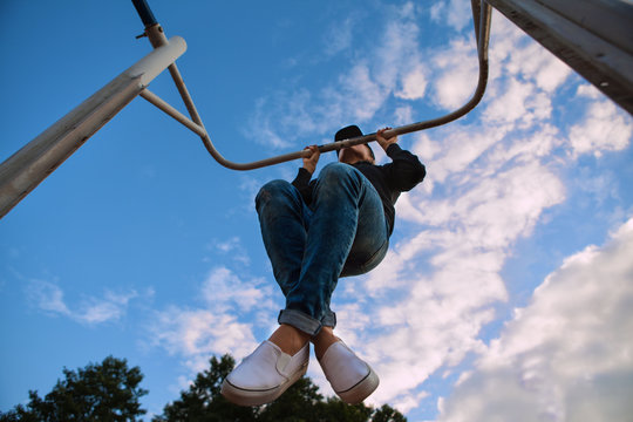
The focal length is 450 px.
Input: i need the depth for the white sneaker at (264, 375)
Output: roughly 110.1 cm
Input: what's the real distance the rolled jean cuff at (300, 321) to the white sneaker at (264, 375)
Output: roughly 16.3 cm
Input: What is the depth value of the rolled jean cuff at (300, 321)?
Output: roughly 117.7 cm
Input: Would pixel (295, 353) be farther from the viewpoint than pixel (628, 55)? Answer yes or no.
Output: yes
Input: For my depth test, please say which of pixel (566, 8) and pixel (320, 256) is the farther object.
Output: pixel (320, 256)
